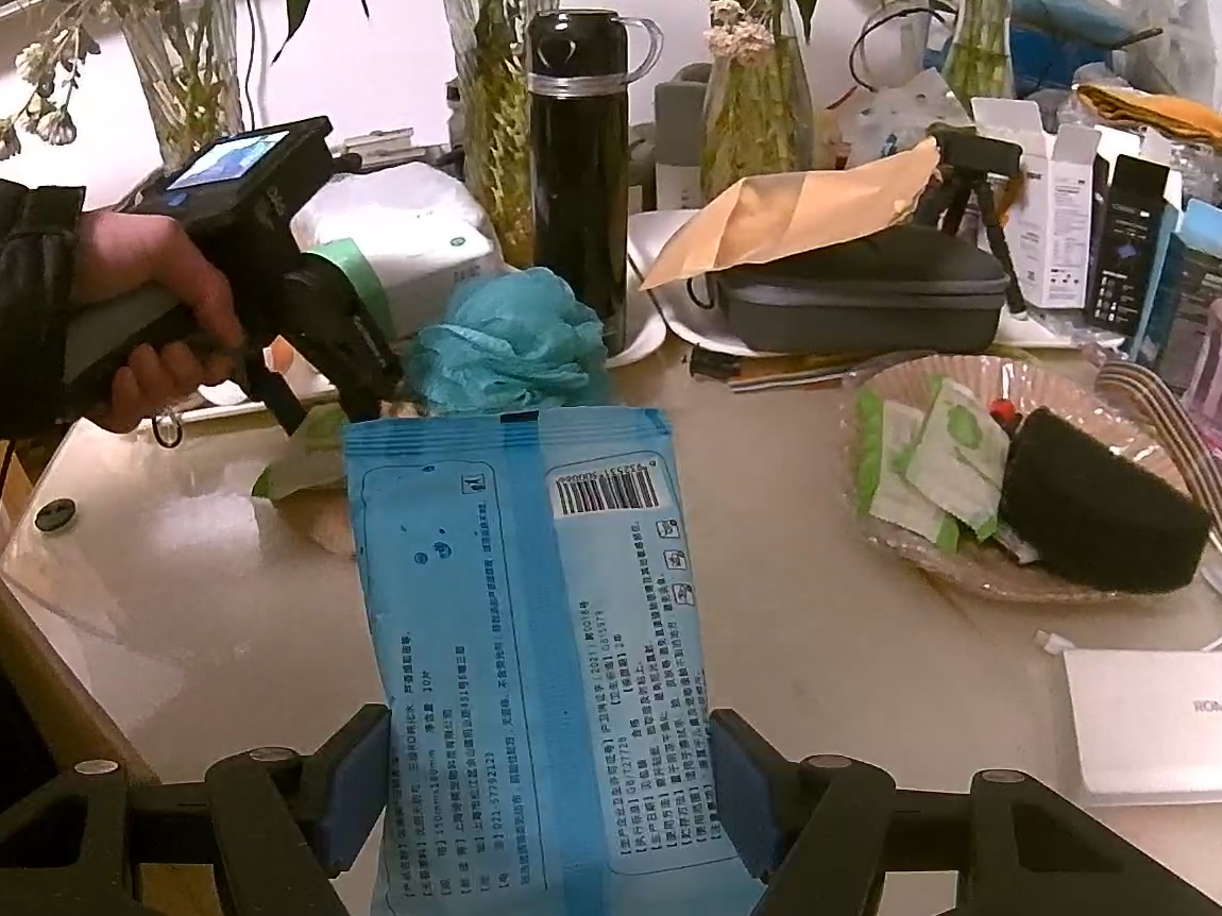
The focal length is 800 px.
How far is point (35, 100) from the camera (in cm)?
33.1
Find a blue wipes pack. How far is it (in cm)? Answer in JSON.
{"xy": [521, 593], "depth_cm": 13.3}
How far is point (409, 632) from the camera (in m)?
0.130
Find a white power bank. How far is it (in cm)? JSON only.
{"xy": [1201, 721], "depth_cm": 25.1}
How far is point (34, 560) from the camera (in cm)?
41.5
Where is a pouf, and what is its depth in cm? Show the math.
Location: (510, 349)
Endpoints: (408, 350), (603, 333)
Size in the image = √((603 − 408)² + (350 − 333)²) = 196 px
Actual size ≈ 10.8 cm
Distance from the camera = focal length × actual size / size in the image = 800 × 10.8 / 196 = 44.1 cm
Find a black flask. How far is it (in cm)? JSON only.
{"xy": [579, 168], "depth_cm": 45.6}
